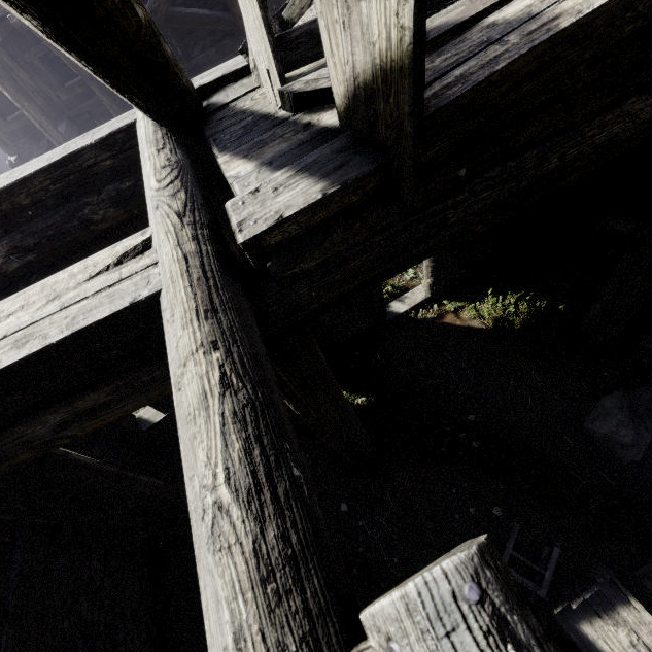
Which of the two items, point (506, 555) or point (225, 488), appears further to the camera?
point (506, 555)

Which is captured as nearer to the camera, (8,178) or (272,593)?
(272,593)

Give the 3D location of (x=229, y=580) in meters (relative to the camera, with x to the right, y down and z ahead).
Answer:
(-0.25, 0.65, 0.84)

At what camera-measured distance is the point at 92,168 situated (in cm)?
324

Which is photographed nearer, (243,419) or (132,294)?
(243,419)

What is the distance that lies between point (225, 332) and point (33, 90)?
16325 millimetres

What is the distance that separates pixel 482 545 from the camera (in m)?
0.80

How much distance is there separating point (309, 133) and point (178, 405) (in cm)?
192

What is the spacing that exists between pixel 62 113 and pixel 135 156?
1337 centimetres

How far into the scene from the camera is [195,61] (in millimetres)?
10489

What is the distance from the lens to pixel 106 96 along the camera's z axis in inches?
391

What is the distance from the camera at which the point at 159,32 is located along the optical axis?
73.1 inches

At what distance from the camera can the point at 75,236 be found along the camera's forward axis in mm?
3578

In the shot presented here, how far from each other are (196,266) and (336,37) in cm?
122

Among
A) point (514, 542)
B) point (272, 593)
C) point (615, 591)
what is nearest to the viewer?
point (272, 593)

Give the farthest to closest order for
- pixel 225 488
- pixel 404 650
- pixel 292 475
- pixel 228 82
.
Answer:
pixel 228 82 → pixel 292 475 → pixel 225 488 → pixel 404 650

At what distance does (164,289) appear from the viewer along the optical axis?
1587 millimetres

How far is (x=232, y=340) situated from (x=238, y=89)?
9.18 ft

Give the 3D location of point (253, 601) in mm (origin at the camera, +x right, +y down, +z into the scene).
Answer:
(-176, 671, 804)

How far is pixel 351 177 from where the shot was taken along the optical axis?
161cm

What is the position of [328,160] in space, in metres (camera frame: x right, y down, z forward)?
(0.01, -0.88, 1.74)

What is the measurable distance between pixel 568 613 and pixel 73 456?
6032 millimetres

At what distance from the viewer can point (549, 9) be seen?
4.86ft
